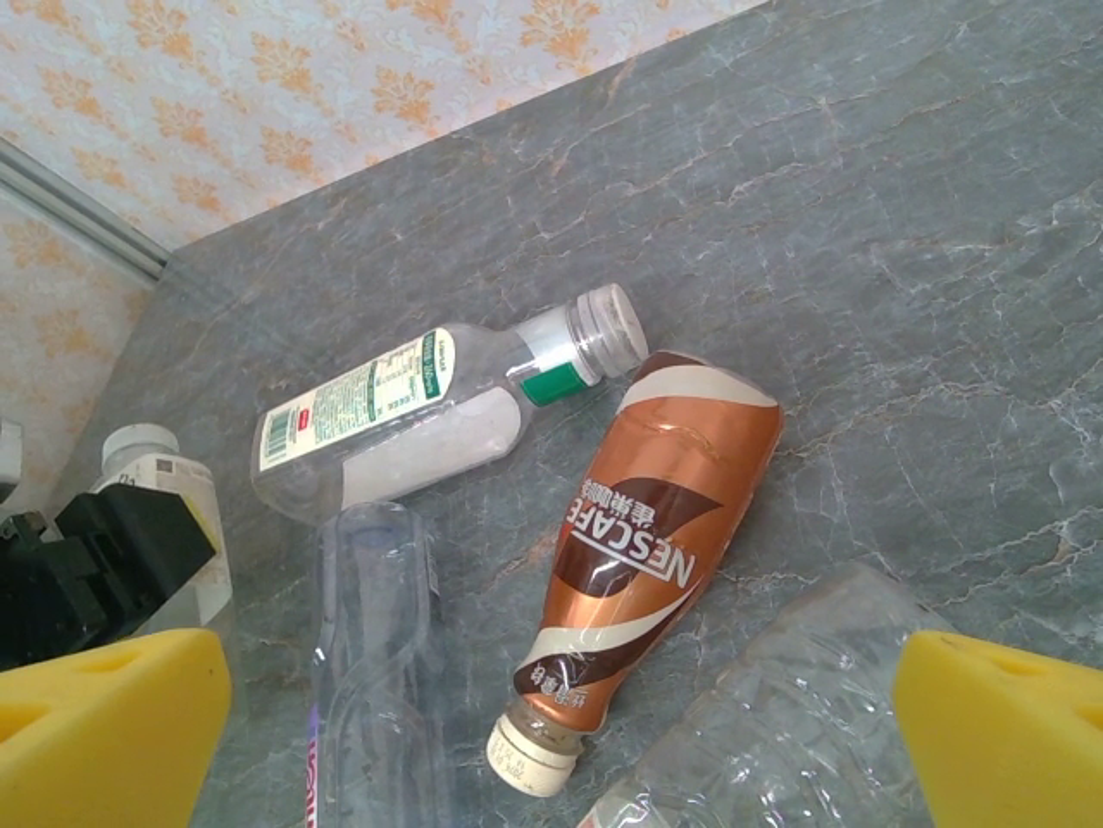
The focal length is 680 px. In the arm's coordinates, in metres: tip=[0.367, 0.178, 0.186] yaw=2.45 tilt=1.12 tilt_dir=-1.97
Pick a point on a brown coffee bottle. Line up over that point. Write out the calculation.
Brown coffee bottle: pixel (629, 552)
Spot straight below the gripper: (781, 746)
Offset right in the image ≈ -0.041 m
Offset up in the image ≈ 0.062 m
Image right, in the arm's axes = (cos(yaw), sin(yaw)) = (cos(2.45), sin(2.45)) = (-0.770, 0.638)
Image up, in the arm's axes = (-sin(yaw), cos(yaw)) = (-0.638, -0.770)
Move = offset right × image right + offset up × image up = -0.041 × (-0.770, 0.638) + 0.062 × (-0.638, -0.770) = (-0.008, -0.074) m
Goal = tip + move = (0.367, 0.178) + (-0.008, -0.074) = (0.359, 0.104) m
Length of the move = √((-0.008)² + (-0.074)²) = 0.074 m
Lined up before moving (within 0.02 m)? 0.074 ≥ 0.02, so no
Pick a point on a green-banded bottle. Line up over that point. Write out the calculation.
Green-banded bottle: pixel (433, 402)
Spot straight below the gripper: (781, 746)
Offset right in the image ≈ -0.128 m
Offset up in the image ≈ 0.146 m
Image right, in the arm's axes = (cos(yaw), sin(yaw)) = (cos(2.45), sin(2.45)) = (-0.770, 0.638)
Image up, in the arm's axes = (-sin(yaw), cos(yaw)) = (-0.638, -0.770)
Move = offset right × image right + offset up × image up = -0.128 × (-0.770, 0.638) + 0.146 × (-0.638, -0.770) = (0.005, -0.194) m
Goal = tip + move = (0.367, 0.178) + (0.005, -0.194) = (0.372, -0.016) m
Length of the move = √(0.005² + (-0.194)²) = 0.194 m
Lined up before moving (within 0.02 m)? 0.194 ≥ 0.02, so no
